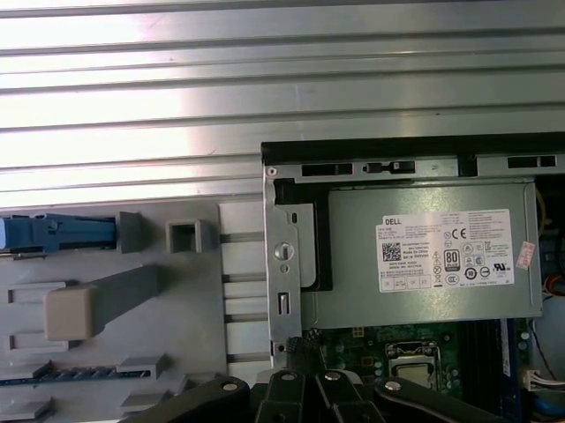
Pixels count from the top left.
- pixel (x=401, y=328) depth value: 13in.
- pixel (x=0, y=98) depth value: 14in.
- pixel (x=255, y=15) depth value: 14in.
